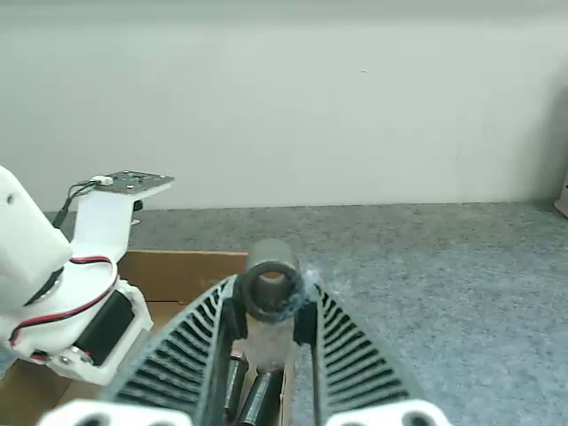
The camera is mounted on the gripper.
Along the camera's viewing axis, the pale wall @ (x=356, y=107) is 0.42 m out.
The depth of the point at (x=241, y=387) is 0.25 m.
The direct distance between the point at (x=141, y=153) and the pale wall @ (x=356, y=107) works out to 0.24 m.
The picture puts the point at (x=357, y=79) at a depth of 0.40 m.
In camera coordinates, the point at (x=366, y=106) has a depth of 0.42 m.
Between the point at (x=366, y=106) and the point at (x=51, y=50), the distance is 0.32 m.
